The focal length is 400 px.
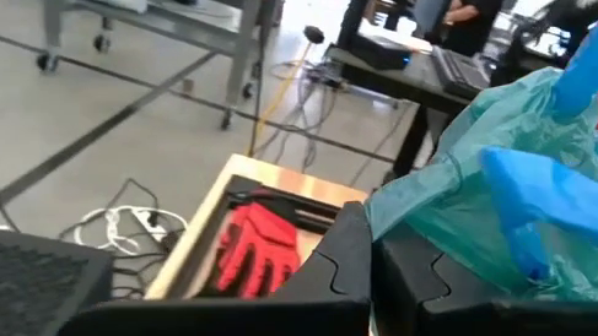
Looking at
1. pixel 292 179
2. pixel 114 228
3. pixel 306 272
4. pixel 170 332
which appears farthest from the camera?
pixel 114 228

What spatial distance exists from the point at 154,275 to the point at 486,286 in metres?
1.612

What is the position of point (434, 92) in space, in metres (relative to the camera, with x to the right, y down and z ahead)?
(0.335, -0.187, 0.953)

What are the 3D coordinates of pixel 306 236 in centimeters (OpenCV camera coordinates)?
(1.5, 12.2, 72.1)

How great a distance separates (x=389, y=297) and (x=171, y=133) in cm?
250.7

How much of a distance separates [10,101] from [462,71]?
7.841ft

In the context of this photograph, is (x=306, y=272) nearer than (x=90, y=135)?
Yes

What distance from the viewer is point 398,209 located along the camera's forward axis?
93mm

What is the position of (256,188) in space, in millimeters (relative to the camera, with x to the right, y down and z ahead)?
(-78, 37, 759)

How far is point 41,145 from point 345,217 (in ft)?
7.656

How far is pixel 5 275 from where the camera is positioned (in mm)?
755

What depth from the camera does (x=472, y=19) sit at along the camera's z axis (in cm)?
320.2

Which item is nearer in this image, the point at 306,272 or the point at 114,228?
the point at 306,272

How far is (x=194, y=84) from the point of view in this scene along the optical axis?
3.110 m

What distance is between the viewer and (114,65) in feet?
9.935

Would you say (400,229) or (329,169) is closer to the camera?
(400,229)

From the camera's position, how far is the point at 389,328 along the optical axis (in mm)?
79

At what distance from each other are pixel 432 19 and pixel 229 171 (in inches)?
22.85

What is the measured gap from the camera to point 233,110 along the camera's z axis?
2.753m

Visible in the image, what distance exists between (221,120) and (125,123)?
0.585m

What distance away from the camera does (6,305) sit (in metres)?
0.707

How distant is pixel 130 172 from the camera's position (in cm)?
204.4

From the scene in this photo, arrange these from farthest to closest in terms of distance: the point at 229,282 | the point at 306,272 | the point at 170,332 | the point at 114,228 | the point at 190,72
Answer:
the point at 190,72, the point at 114,228, the point at 229,282, the point at 306,272, the point at 170,332
